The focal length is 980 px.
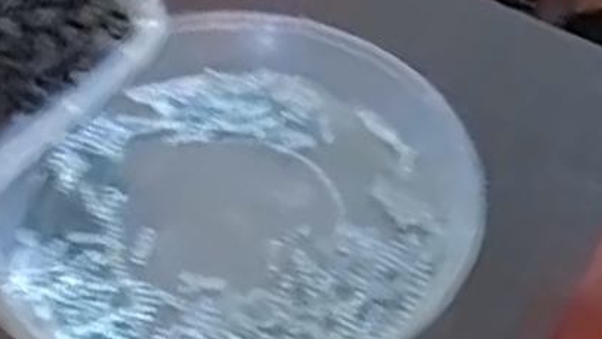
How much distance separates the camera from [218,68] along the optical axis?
0.558 meters

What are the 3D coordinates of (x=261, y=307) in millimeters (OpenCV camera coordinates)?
(-18, 64, 459)

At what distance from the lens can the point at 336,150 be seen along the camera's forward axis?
0.533m

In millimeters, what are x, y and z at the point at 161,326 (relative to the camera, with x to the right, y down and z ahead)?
(-63, 71, 453)

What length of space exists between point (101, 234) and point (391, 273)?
0.143 m

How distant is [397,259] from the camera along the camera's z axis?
1.566 feet

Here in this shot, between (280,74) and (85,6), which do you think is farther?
(280,74)

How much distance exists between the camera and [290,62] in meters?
0.554

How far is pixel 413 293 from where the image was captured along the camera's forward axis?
0.463 metres

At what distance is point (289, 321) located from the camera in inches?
17.92

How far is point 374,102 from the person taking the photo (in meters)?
0.542

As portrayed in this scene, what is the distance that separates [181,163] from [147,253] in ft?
0.208

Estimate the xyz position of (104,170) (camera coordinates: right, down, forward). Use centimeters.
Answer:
(-10.2, 0.1, 51.6)

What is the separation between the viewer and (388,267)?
475 millimetres

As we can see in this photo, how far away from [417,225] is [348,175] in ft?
0.165

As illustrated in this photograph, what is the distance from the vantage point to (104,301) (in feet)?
1.512

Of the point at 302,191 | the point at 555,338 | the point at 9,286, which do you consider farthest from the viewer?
the point at 555,338

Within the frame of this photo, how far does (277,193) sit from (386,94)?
8.4 centimetres

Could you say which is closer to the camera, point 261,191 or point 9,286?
point 9,286

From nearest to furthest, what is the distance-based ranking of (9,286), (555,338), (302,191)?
(9,286) → (302,191) → (555,338)

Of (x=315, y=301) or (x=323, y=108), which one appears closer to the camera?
(x=315, y=301)

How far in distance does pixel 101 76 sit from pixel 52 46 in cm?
2.8

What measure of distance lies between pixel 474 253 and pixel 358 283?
0.057 m
